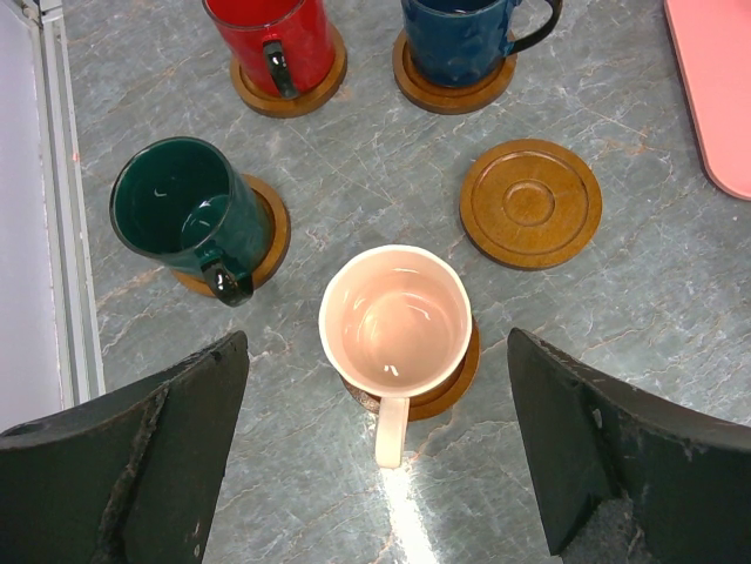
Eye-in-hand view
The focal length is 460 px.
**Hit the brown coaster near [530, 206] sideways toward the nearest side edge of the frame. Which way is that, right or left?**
Right

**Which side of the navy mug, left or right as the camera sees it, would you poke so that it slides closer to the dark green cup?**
Right

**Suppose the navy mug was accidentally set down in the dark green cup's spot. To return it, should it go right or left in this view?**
Right

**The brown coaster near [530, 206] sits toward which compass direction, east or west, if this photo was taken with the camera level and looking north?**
East

